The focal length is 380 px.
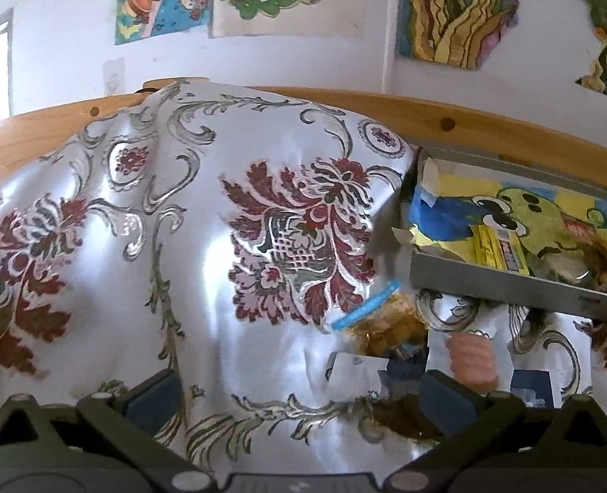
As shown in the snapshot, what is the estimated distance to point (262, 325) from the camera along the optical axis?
0.26 metres

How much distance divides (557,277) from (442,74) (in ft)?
1.19

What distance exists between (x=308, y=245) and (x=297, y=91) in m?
0.30

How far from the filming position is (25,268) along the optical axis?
0.22 metres

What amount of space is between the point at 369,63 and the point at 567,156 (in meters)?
0.33

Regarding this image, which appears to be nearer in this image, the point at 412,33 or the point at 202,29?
the point at 412,33

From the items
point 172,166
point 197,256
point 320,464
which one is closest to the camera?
point 320,464

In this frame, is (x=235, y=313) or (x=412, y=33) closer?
(x=235, y=313)

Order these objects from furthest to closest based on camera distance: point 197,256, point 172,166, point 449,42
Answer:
point 449,42 → point 172,166 → point 197,256

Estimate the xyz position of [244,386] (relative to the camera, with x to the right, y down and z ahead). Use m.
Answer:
(-0.038, 0.090, 0.226)

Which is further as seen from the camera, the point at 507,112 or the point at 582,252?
the point at 507,112

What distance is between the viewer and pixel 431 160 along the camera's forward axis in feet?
1.56

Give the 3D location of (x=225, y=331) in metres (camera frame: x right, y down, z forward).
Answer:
(-0.052, 0.056, 0.240)

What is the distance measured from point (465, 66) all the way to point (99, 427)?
1.960ft

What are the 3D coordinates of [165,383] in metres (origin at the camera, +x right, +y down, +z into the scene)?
(-0.047, 0.045, 0.114)

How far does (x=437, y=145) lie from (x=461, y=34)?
19.3 centimetres

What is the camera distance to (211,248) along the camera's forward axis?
10.37 inches

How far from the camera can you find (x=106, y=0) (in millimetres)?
596

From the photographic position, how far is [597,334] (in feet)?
0.83

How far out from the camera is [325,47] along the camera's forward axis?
21.02 inches

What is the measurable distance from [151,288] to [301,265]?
0.392ft

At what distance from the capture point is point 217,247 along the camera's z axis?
10.50 inches

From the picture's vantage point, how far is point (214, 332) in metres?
0.23
